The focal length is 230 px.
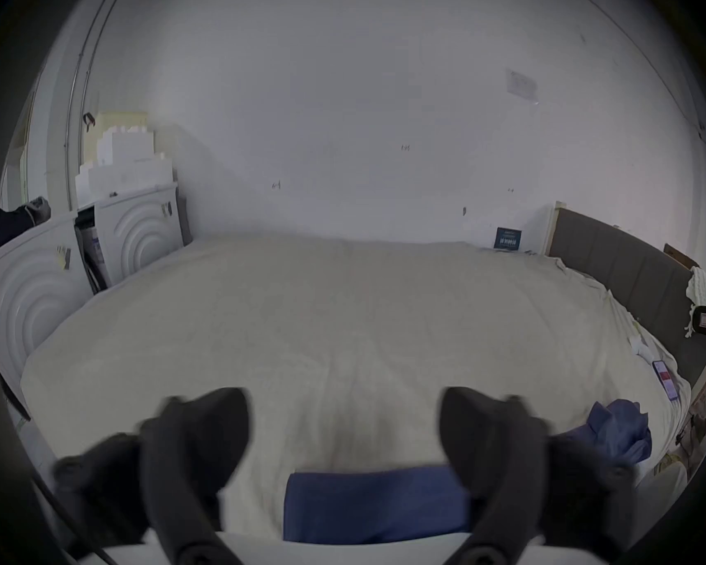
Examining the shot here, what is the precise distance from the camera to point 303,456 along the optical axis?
24.2 cm

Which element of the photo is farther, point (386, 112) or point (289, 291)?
point (386, 112)

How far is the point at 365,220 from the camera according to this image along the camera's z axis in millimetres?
1158

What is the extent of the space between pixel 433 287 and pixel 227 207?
1.158 m

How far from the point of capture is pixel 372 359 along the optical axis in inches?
16.14

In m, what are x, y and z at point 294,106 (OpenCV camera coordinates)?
(-0.283, -0.875, 0.917)

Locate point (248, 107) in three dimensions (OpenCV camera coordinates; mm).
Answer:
(-537, -925, 911)

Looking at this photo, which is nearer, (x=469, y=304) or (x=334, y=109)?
(x=469, y=304)

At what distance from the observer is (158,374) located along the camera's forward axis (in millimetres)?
312

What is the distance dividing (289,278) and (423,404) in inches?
20.05

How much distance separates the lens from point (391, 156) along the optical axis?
1.014m

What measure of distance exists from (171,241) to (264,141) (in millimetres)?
744

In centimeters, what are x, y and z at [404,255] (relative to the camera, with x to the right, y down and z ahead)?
(21.2, -11.0, 93.1)

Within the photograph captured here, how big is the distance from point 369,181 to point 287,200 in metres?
0.434

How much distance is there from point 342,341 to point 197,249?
872 mm

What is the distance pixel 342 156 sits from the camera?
1.029 metres

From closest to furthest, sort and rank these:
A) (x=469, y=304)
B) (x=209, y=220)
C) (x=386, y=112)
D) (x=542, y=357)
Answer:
(x=542, y=357) → (x=469, y=304) → (x=386, y=112) → (x=209, y=220)

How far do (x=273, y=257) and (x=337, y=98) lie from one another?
831 millimetres

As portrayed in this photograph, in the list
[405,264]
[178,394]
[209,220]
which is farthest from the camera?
[209,220]

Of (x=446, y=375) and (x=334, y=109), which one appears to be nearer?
(x=446, y=375)

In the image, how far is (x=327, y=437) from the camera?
0.889 ft

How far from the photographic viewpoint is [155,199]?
849 millimetres

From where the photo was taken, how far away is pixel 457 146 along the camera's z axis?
37.76 inches
